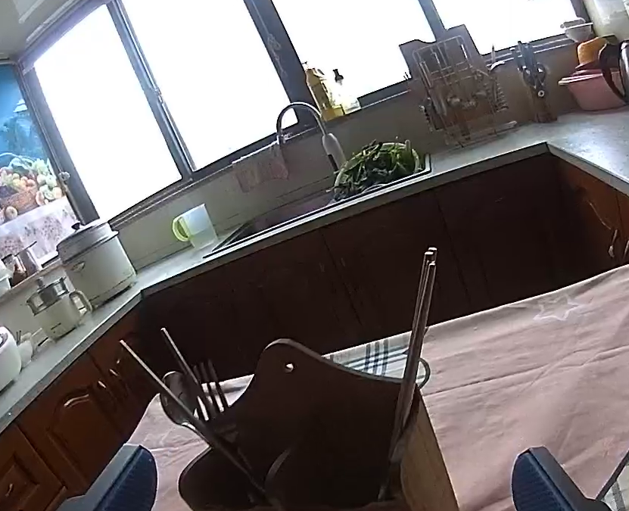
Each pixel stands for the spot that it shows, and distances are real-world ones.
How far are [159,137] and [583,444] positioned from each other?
2.304 meters

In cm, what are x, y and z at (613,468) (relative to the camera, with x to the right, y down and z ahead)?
(22.2, 15.0, 26.6)

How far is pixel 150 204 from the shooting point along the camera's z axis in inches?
87.35

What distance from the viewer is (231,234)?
1.844 meters

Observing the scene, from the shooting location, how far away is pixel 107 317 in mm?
1460

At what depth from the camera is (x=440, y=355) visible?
1.709 ft

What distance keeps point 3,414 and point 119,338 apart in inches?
21.23

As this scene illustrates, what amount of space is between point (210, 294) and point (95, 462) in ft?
2.218

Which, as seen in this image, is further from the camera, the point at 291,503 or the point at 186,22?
the point at 186,22

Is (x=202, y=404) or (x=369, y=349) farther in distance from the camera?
(x=369, y=349)

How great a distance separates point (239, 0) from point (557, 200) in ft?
5.378

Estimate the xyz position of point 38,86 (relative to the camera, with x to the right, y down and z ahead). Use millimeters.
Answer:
(-1578, -1023, 2224)

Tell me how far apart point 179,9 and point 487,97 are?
1505 mm

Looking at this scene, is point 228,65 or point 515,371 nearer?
point 515,371

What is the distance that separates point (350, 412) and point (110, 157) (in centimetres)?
244.4

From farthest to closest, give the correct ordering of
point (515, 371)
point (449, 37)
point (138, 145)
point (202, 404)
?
point (138, 145) → point (449, 37) → point (515, 371) → point (202, 404)

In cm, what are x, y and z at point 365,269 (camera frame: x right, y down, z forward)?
(15.7, 4.3, 141.8)

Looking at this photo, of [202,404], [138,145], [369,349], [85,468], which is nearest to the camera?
[202,404]

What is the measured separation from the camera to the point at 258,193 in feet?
6.524

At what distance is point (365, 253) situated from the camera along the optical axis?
1.399 metres

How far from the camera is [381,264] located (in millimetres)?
1400

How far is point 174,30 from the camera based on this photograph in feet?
6.719

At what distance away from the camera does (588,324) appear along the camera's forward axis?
44.1 cm
